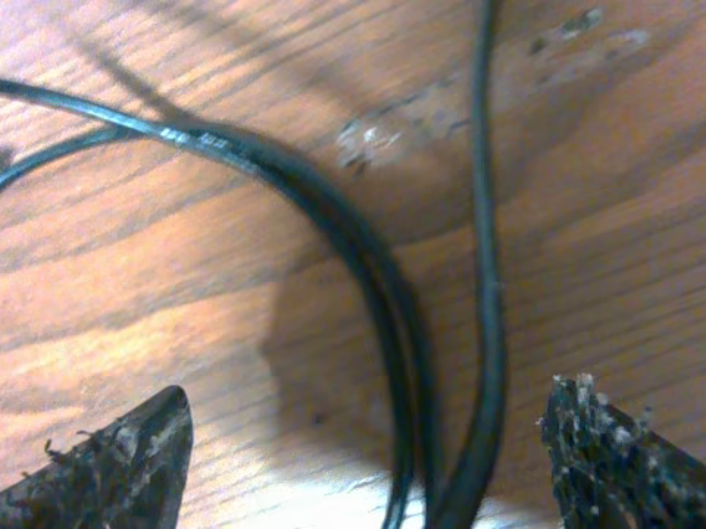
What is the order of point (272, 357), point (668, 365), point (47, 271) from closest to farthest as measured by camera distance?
point (668, 365) < point (272, 357) < point (47, 271)

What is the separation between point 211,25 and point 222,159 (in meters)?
0.05

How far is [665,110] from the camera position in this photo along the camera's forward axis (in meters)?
0.11

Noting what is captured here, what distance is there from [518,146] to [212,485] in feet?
0.40

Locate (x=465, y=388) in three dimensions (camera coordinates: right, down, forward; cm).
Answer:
(2.8, 3.1, 11.7)

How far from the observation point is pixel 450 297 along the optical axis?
4.76 inches

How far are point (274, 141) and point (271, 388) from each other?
0.229ft

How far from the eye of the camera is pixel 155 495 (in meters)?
0.08

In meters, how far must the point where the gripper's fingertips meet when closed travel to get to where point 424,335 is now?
0.04

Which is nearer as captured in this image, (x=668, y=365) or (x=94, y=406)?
(x=668, y=365)

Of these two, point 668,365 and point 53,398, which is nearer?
point 668,365

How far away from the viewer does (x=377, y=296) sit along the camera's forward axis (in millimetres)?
126

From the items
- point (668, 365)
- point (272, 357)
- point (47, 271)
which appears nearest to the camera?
point (668, 365)

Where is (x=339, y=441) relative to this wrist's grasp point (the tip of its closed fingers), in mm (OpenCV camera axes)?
(-5, 11, 28)

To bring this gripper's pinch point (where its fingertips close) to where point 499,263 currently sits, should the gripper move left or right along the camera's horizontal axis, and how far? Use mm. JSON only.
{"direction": "right", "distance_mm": 36}

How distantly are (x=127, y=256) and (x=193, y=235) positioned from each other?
0.076 ft

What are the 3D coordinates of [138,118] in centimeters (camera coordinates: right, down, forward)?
(-6.8, -4.6, 15.1)

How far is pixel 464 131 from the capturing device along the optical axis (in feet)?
0.41

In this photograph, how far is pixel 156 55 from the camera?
153mm

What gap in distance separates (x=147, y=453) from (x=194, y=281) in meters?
0.07

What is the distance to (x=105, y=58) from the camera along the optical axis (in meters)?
0.16

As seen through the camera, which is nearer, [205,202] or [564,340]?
[564,340]

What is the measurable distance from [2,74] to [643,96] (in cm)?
20.5

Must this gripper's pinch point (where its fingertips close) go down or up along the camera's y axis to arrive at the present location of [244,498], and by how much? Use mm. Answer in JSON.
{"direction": "down", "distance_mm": 28}

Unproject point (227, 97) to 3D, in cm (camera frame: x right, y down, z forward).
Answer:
(-3.8, -5.1, 14.5)

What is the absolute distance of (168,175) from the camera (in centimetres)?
14.6

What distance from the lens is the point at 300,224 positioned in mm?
133
